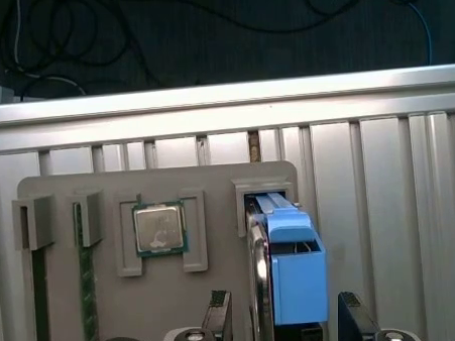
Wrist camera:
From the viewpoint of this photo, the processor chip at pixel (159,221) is 28.6 centimeters away.
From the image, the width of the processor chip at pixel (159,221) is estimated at 3.4 centimeters.
